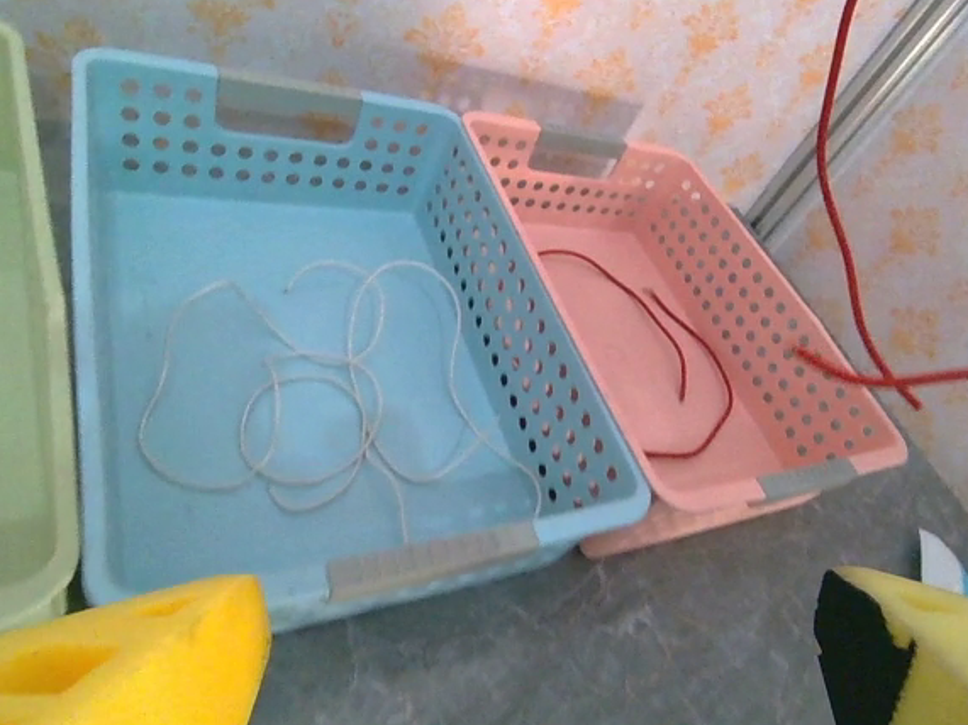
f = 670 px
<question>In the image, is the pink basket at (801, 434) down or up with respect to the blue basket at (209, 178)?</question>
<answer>down</answer>
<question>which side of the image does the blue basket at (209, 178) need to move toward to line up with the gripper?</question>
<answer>right</answer>
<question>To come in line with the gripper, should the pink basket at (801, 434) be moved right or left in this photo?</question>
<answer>left</answer>
